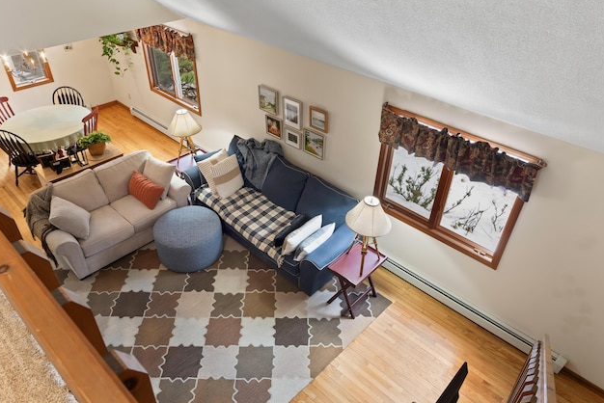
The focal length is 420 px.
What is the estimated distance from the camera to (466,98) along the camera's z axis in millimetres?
2434

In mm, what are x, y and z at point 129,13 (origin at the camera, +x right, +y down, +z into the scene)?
(-1520, -1656, 3721)

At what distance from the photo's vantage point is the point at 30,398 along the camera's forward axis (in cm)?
64

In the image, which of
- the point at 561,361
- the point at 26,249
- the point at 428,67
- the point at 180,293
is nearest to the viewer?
the point at 26,249

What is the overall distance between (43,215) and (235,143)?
2344 millimetres

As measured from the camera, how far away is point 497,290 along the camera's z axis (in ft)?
13.0

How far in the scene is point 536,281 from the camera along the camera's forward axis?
144 inches

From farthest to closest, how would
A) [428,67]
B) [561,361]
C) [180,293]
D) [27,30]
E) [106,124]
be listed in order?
1. [106,124]
2. [180,293]
3. [561,361]
4. [27,30]
5. [428,67]

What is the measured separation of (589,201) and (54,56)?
8.04 metres

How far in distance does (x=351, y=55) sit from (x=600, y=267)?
8.14 feet

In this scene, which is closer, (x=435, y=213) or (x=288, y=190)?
(x=435, y=213)

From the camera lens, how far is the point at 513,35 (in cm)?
127

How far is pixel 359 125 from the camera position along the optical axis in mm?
4319

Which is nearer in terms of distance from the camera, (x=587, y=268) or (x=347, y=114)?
(x=587, y=268)

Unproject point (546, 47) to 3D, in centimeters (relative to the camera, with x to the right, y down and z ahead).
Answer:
(73, -46, 126)

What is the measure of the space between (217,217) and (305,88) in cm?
179

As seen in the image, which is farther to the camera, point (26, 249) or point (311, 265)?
point (311, 265)

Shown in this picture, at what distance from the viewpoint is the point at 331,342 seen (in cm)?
407

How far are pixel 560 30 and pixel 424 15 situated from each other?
0.45 metres

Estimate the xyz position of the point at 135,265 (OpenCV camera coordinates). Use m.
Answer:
(-1.89, 0.73, 4.81)

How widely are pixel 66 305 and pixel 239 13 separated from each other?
9.11 feet

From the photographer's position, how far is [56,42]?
3304mm

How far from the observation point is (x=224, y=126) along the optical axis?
6.03 m
